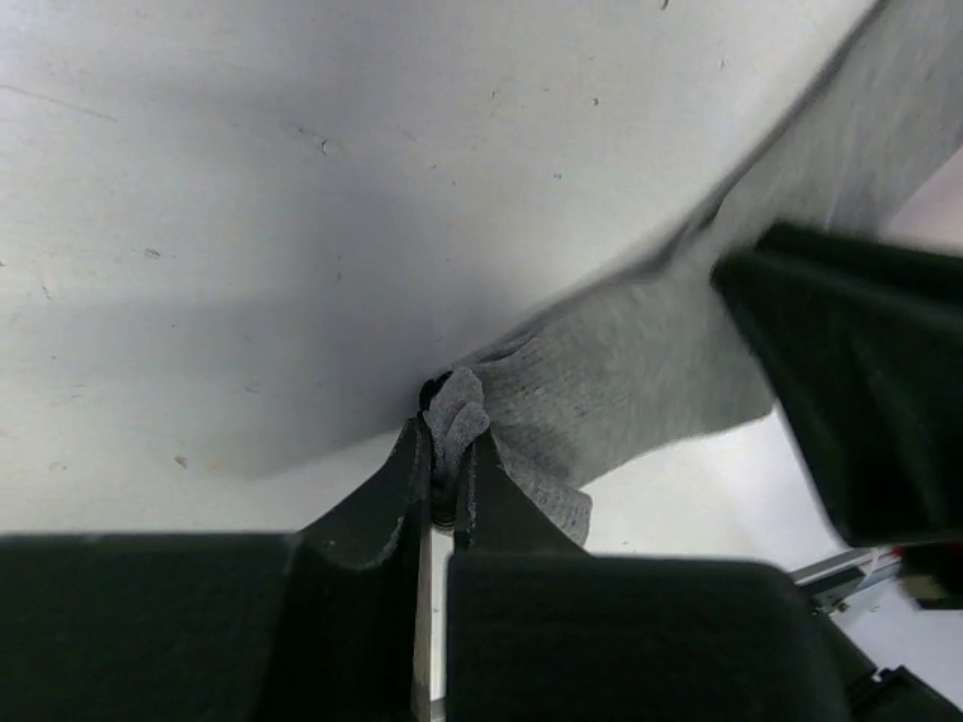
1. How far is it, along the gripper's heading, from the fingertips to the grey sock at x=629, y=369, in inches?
1.1
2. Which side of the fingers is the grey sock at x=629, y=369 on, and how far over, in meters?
right: 0.050
